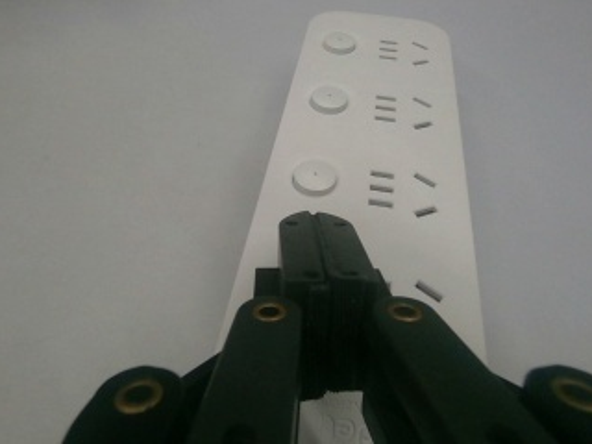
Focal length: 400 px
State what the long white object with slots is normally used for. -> Powering several electrical devices
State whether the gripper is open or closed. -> Closed
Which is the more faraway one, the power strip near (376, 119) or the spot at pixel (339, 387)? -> the power strip near (376, 119)
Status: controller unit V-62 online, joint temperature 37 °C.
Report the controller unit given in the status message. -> V-62
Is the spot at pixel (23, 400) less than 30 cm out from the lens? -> yes
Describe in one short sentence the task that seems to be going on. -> The gripper seems to be reaching toward a white power strip, perhaps to press a button.
